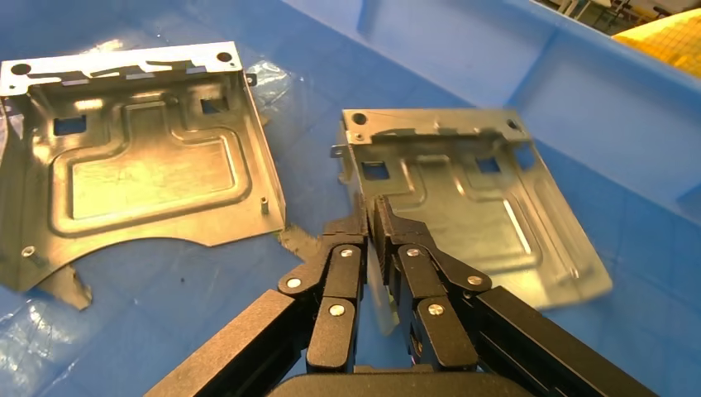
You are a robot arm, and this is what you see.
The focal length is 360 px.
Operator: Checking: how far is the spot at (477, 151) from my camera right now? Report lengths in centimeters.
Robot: It's roughly 23 centimeters from the lens.
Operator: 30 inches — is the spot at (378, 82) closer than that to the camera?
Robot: Yep.
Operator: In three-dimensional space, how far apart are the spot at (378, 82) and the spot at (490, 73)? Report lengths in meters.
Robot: Estimated: 0.08 meters.
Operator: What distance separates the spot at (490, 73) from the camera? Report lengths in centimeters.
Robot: Maybe 26 centimeters.
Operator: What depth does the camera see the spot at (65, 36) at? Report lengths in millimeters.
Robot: Looks like 245 millimeters.
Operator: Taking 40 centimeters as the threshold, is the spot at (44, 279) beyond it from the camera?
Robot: Nope.
